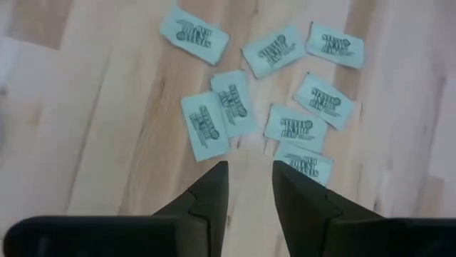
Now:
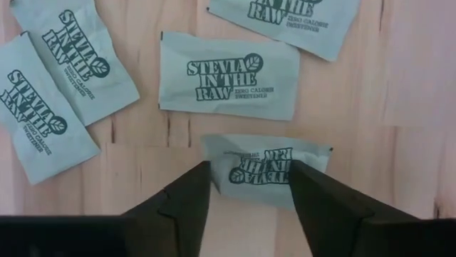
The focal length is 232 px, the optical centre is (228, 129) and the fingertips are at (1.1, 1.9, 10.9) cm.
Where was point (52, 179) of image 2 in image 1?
[203, 161]
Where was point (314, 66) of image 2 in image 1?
[332, 131]
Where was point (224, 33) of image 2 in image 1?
[298, 109]
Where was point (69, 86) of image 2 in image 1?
[226, 117]
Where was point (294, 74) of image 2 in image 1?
[323, 133]
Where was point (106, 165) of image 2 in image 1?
[231, 158]
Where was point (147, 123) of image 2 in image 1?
[256, 142]
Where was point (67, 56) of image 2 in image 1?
[229, 104]
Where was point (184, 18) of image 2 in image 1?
[282, 99]
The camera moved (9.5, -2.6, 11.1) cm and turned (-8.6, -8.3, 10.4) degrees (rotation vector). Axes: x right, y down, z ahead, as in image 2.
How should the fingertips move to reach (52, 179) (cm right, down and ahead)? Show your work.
In image 1: (203, 161)
Lens distortion: small
Without the rotation = (203, 161) rotated by (8.6, 8.3, -10.4) degrees = (240, 127)
Parallax in x = 240 - 52 = 188 px
Pixels from centre = 240 - 228 = 12 px
Depth = (focal length * move right - pixels from centre * move ahead) / parallax = (232 * 9.5 - 12 * 11.1) / 188 = (2204 - 133.2) / 188 = 2070.8 / 188 = 11.0 cm
Right of the camera ~ -8.5 cm
Down from the camera ~ 2.4 cm
From the fingertips = (right, down, depth) - fingertips = (-8.5, 2.4, 11.0) - (1.1, 1.9, 10.9) = (-9.6, 0.5, 0.1) cm
Between the fingers? no
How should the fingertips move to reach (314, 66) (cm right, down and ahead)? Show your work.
In image 1: (332, 131)
Lens distortion: small
Without the rotation = (332, 131) rotated by (8.6, 8.3, -10.4) degrees = (373, 71)
Parallax in x = 373 - 314 = 59 px
Pixels from centre = 373 - 228 = 145 px
Depth = (focal length * move right - pixels from centre * move ahead) / parallax = (232 * 9.5 - 145 * 11.1) / 59 = (2204 - 1609.5) / 59 = 594.5 / 59 = 10.1 cm
Right of the camera = (x - centre x) * depth / focal length = (314 - 228) * 10.1 / 232 = 3.7 cm
Down from the camera = (y - centre y) * depth / focal length = (66 - 129) * 10.1 / 232 = -2.7 cm
From the fingertips = (right, down, depth) - fingertips = (3.7, -2.7, 10.1) - (1.1, 1.9, 10.9) = (2.6, -4.6, -0.8) cm
Between the fingers? no
